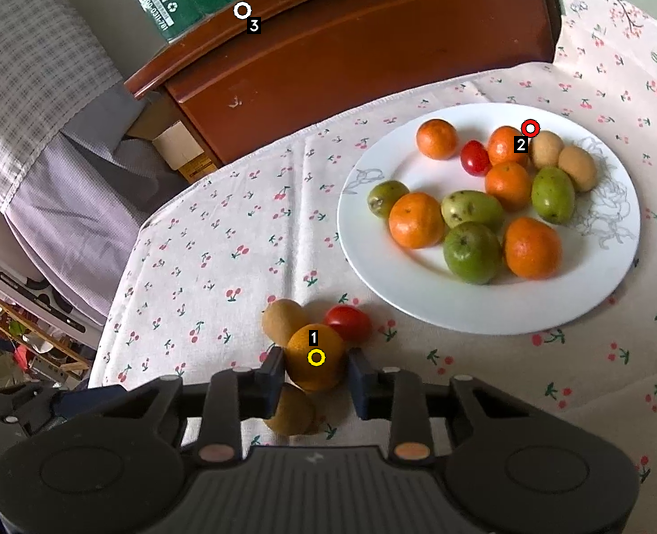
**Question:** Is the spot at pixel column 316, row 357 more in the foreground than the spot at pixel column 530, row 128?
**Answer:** Yes

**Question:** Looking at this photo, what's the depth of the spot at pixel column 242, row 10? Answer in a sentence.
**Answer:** I'd estimate 228 mm.

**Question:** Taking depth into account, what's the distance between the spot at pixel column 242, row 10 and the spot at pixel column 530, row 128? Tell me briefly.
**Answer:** Around 264 mm.

